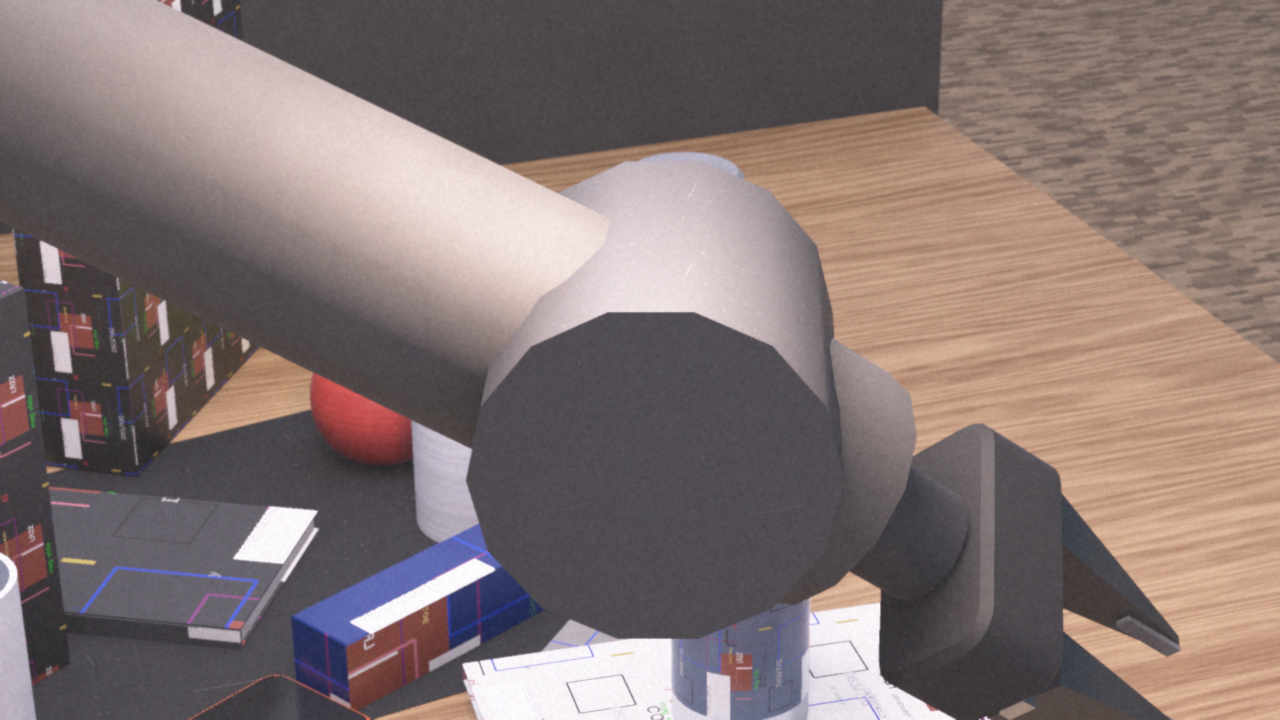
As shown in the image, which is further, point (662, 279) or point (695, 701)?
point (695, 701)

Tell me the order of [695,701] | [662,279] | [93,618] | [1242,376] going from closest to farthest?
[662,279]
[695,701]
[93,618]
[1242,376]

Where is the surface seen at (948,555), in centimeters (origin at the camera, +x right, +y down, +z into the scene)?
(10.0, 6.4, 84.5)

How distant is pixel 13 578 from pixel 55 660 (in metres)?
0.143

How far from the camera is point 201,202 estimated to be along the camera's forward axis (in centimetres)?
77.3

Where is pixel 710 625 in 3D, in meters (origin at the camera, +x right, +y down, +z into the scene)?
(0.021, 0.079, 0.777)

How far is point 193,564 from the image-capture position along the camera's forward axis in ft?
4.395

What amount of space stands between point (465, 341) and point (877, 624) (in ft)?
1.745

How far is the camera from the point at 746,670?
1145mm

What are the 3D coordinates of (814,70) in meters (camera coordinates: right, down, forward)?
(0.131, -0.217, 1.945)

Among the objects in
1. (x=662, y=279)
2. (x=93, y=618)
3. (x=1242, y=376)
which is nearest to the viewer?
(x=662, y=279)

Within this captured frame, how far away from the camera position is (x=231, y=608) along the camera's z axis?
1299 millimetres

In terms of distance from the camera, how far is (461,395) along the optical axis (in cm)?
78.0

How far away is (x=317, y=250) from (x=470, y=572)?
1.711ft

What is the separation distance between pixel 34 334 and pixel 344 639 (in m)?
0.321

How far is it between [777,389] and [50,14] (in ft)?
0.808

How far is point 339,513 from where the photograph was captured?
1.412 metres

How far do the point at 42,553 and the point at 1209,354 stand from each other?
725 mm

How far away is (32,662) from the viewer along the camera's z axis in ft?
4.112

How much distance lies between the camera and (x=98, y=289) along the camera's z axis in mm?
1406

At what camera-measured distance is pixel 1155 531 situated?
1.385 m

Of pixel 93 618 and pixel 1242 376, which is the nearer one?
pixel 93 618
